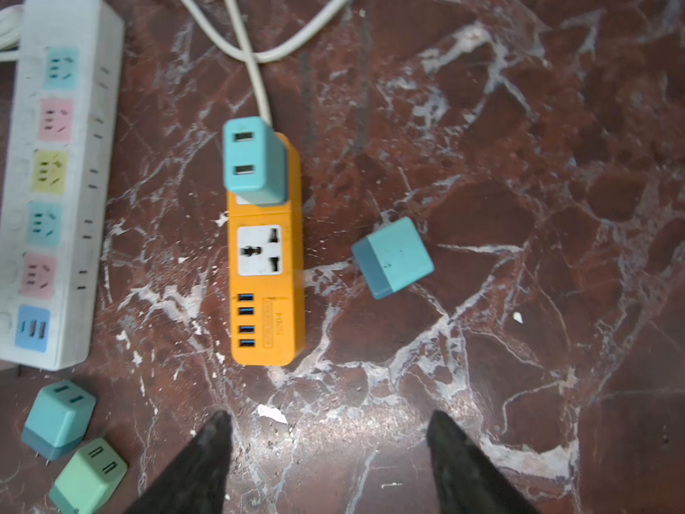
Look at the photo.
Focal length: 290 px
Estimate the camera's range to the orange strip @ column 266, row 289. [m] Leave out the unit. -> 0.208
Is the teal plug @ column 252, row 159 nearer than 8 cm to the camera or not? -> no
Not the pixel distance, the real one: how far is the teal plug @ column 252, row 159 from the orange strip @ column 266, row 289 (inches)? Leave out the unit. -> 3.4
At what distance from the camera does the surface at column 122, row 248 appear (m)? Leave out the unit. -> 0.258
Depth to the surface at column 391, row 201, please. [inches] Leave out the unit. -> 9.1
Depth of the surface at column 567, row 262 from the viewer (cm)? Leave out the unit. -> 21.5
